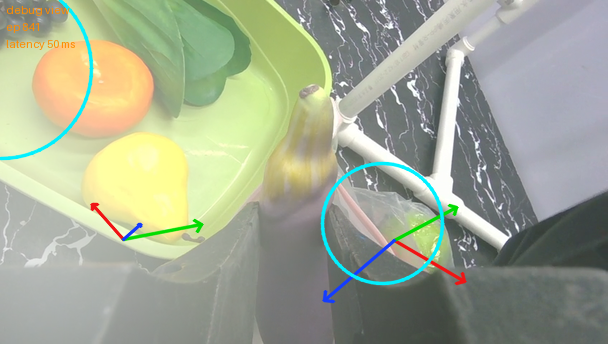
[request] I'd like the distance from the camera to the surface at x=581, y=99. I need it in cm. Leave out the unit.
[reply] 56.9
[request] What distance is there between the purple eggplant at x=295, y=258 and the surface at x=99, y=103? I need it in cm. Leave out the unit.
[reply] 20.3
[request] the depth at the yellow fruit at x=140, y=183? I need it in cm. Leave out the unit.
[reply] 21.2
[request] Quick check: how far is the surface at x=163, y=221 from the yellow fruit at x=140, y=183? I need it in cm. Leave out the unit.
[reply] 3.1
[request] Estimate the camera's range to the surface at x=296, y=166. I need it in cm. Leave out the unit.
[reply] 11.3
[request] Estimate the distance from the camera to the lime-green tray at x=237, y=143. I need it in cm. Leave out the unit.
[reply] 33.5
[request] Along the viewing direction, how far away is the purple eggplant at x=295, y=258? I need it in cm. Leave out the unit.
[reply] 13.0
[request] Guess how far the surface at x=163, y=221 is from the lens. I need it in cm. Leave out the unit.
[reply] 21.2
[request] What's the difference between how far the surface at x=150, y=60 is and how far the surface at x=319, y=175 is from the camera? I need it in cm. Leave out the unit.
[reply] 15.6
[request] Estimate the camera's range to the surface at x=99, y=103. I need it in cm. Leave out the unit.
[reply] 23.3
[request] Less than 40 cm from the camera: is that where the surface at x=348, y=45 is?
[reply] no
